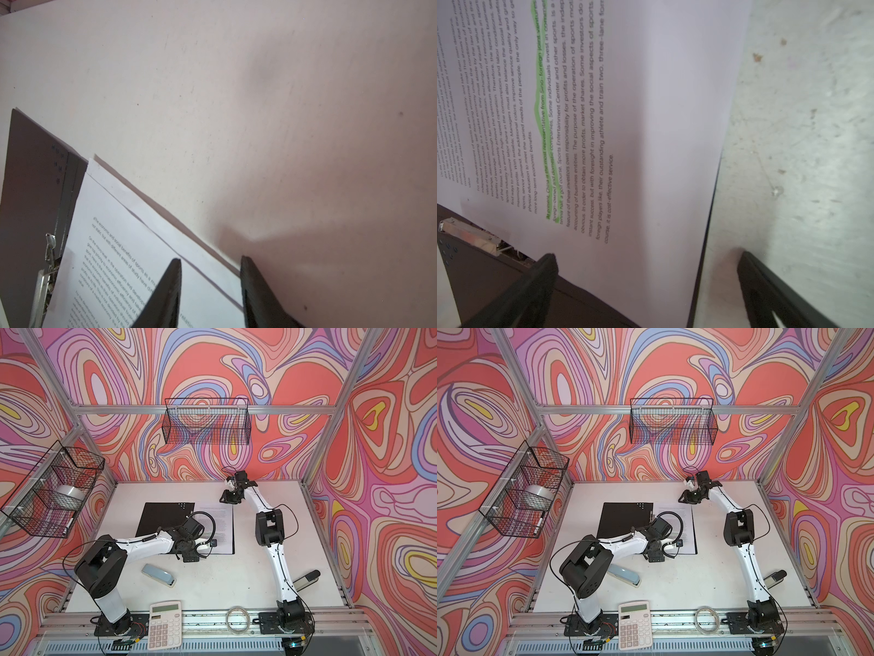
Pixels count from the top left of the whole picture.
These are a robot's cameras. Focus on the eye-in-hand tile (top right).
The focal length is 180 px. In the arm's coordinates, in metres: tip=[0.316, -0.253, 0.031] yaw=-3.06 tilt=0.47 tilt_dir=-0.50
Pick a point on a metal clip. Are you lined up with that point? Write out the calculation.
Metal clip: at (469, 236)
Going straight down, the gripper lands at: (655, 243)
Gap right in the image ≈ -0.192 m
Gap up in the image ≈ -0.037 m (measured in the arm's xy plane; from this camera angle, the point appears above the landing spot)
Image right, in the arm's axes = (cos(yaw), sin(yaw)) = (cos(-3.06), sin(-3.06)) = (-0.997, -0.082)
Image up, in the arm's axes = (-sin(yaw), cos(yaw)) = (0.082, -0.997)
Move = gap right × image right + gap up × image up = -0.192 × (-0.997, -0.082) + (-0.037) × (0.082, -0.997) = (0.188, 0.053) m
Target = tip + move = (0.316, -0.253) + (0.188, 0.053) = (0.504, -0.200) m
Length of the move = √(0.188² + 0.053²) = 0.195 m
Lined up (within 0.02 m)? 0.195 ≥ 0.02, so no
